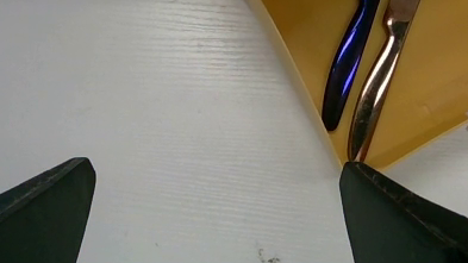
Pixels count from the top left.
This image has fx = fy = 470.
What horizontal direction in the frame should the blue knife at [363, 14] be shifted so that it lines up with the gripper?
left
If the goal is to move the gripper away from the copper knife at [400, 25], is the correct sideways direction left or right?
left
